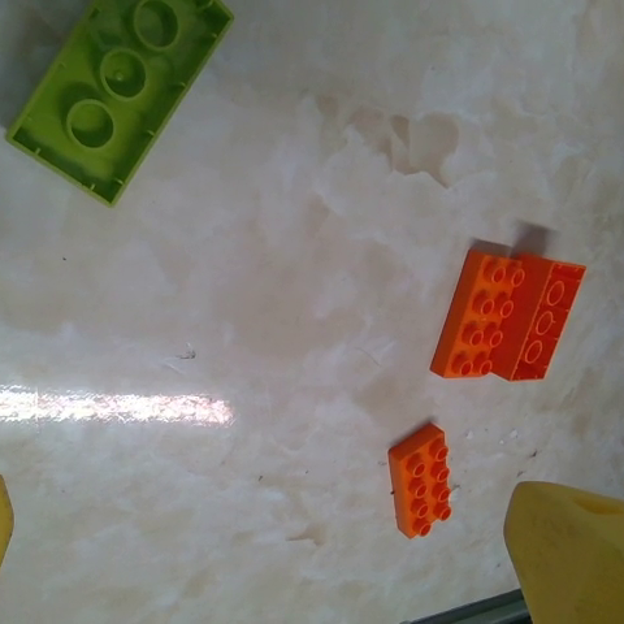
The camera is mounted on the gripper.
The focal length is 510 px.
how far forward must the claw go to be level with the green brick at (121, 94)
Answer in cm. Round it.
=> 8
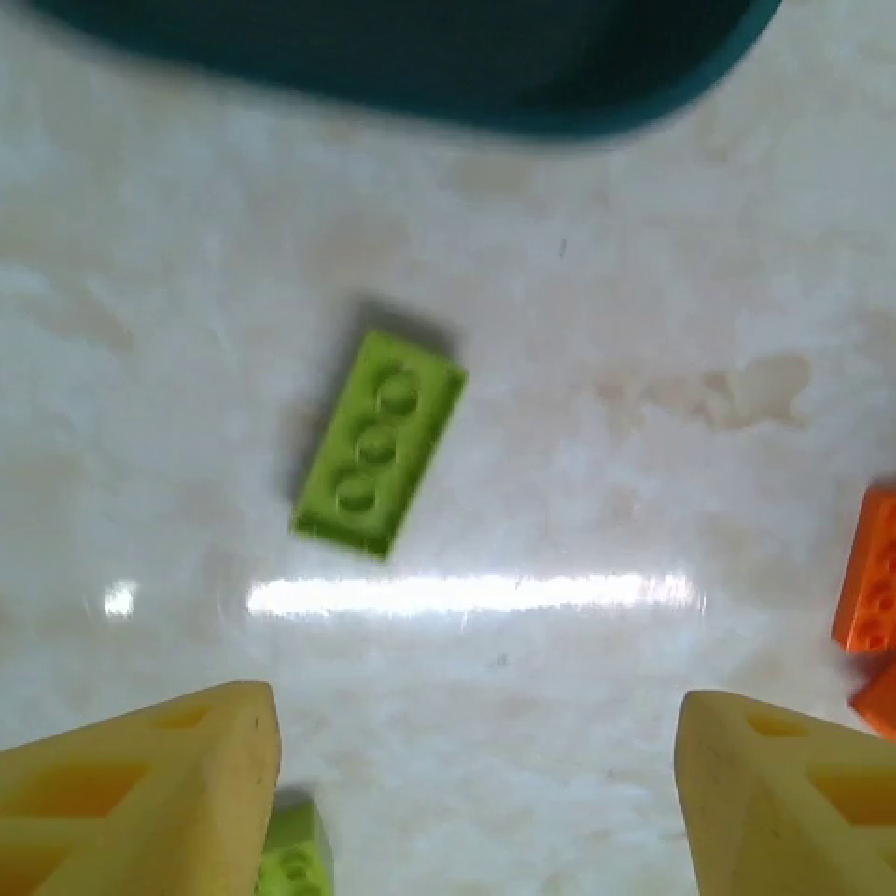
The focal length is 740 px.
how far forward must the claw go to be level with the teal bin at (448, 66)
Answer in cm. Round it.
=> 15
